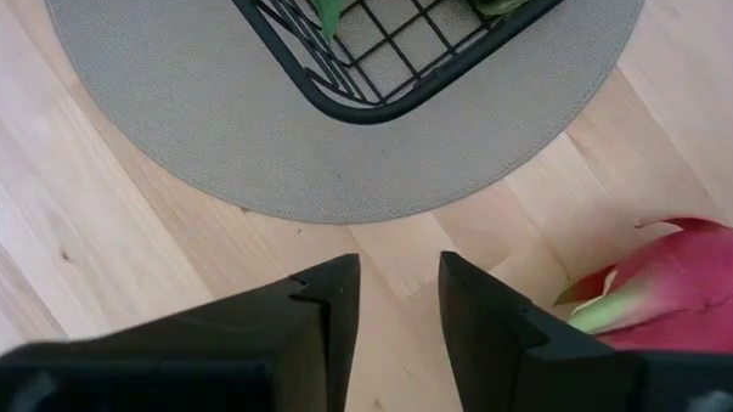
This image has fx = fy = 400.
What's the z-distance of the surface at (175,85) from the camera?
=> That's 24.5 centimetres.
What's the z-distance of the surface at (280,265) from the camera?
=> That's 24.7 centimetres.
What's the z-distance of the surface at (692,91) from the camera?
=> That's 23.4 centimetres.
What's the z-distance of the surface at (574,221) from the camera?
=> That's 23.8 centimetres.
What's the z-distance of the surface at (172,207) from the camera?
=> That's 24.8 centimetres.
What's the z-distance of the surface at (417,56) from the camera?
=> That's 23.9 centimetres.
